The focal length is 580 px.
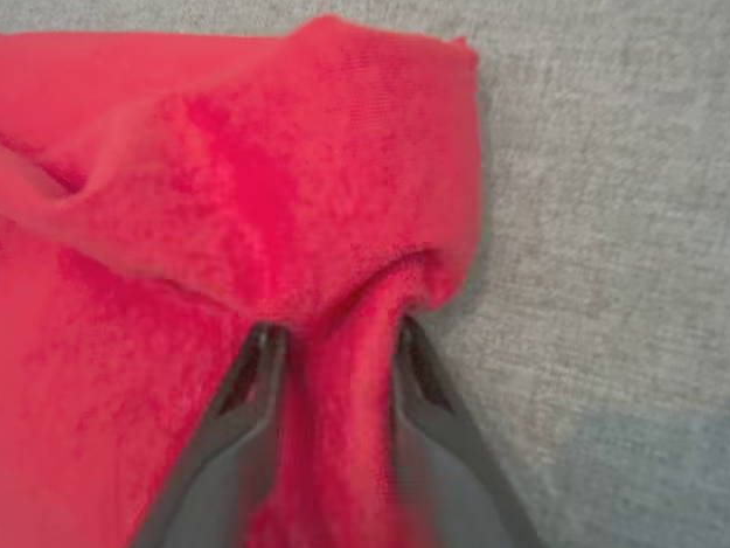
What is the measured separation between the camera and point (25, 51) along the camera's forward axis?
0.14 m

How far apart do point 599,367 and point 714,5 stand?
0.208 ft

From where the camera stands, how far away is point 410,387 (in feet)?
0.28

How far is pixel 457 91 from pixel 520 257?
31mm

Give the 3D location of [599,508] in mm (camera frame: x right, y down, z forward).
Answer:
(37, 37, 92)

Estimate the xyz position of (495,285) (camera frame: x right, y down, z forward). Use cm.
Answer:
(2.3, 0.2, 10.4)

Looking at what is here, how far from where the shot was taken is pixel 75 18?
0.16 m

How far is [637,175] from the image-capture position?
99 millimetres

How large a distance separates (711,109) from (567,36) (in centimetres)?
2.8

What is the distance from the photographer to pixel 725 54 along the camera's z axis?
0.320ft

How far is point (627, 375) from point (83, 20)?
0.17 meters

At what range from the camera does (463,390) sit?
0.335 ft

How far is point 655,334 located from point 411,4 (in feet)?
0.26

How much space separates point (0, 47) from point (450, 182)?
12.7cm

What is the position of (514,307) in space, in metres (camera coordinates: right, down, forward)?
(0.026, 0.006, 0.102)

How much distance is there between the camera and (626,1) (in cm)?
10.5

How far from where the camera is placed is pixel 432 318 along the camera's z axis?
0.348ft

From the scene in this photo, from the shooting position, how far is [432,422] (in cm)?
7.9
